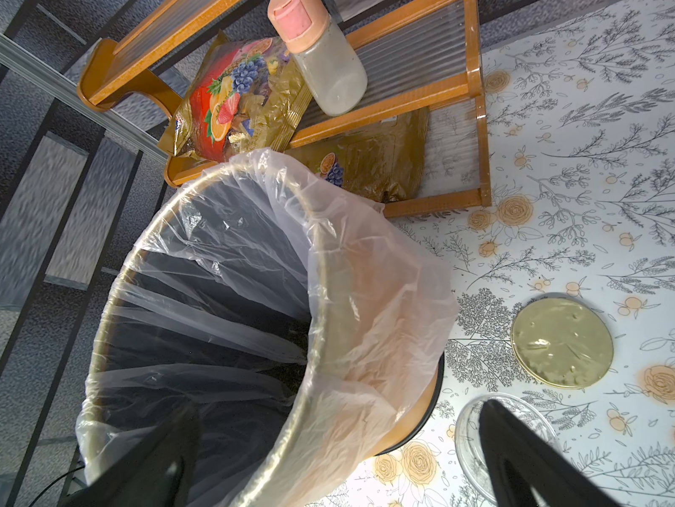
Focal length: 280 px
The lid seen at (x=300, y=18) relative to the end effector axis, up/down, as seen from the wrist camera in centimetres? -> up: 15
The snack bag seen at (x=247, y=101) within 20 cm of the fingers' ends? -> No.
How far should you strafe to line up with the lid seen at (x=300, y=18) in centimetres? -> left: 4
Report the distance the lid seen at (x=300, y=18) lies ahead of the fingertips along the gripper's heading. [centimetres] Digits only. -> 26
